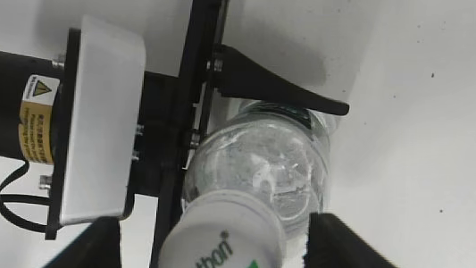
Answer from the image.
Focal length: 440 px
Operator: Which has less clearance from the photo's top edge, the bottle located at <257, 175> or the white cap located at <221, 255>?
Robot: The bottle
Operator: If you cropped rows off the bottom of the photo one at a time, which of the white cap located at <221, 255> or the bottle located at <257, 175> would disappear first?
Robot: The white cap
